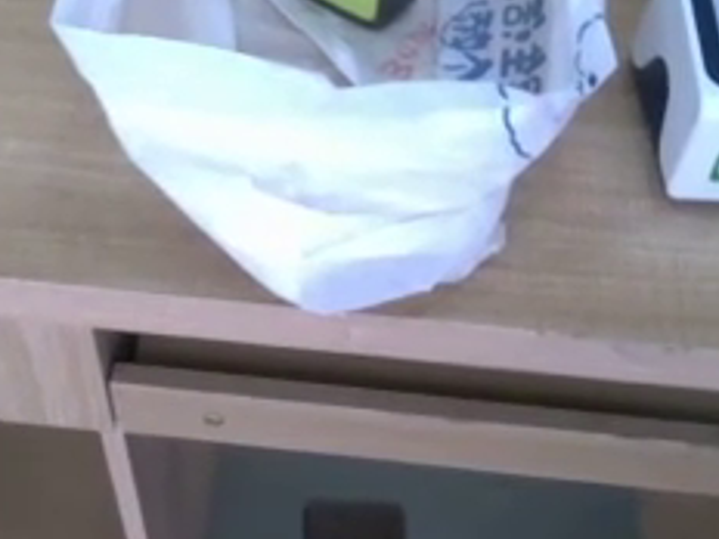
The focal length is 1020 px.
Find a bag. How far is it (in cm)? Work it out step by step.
Location: (336, 137)
Edges: (85, 75), (605, 75)
Apparent span = 605 - 85 = 520 px
Real span: about 22.1 cm
Depth = focal length * real span / apparent span = 1020 * 22.1 / 520 = 43.4 cm
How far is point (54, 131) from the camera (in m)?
0.502
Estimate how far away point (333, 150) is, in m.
0.408
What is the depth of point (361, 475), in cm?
121.7
